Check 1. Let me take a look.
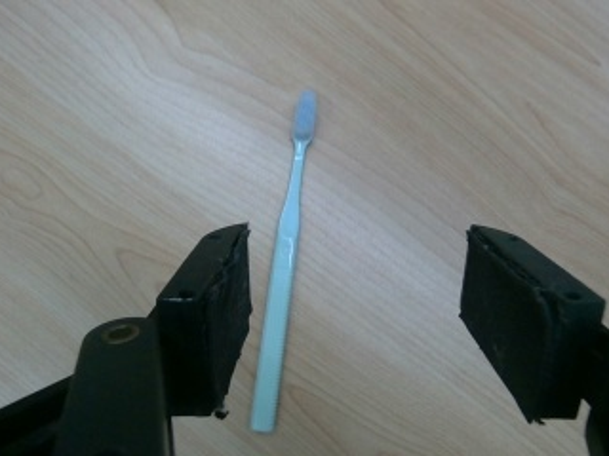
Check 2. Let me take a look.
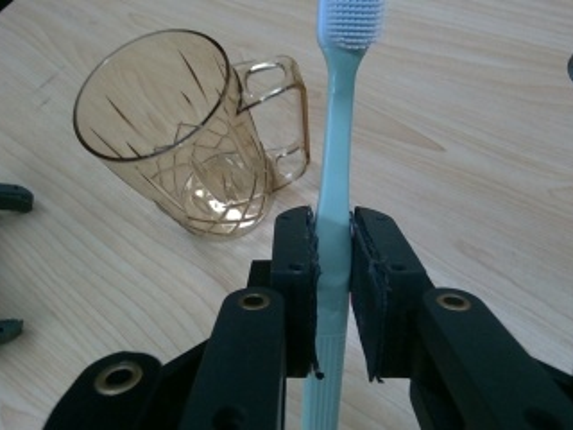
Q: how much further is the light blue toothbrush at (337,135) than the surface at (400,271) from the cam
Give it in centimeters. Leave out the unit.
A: 2.5
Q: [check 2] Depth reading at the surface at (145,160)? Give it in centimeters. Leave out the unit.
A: 16.0
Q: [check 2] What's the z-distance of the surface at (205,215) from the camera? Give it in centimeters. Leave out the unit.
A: 21.5
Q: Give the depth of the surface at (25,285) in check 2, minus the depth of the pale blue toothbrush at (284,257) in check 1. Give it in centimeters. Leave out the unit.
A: 4.6
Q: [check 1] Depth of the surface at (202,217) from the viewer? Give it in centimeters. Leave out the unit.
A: 23.3
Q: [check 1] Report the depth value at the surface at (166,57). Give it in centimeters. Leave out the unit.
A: 24.8
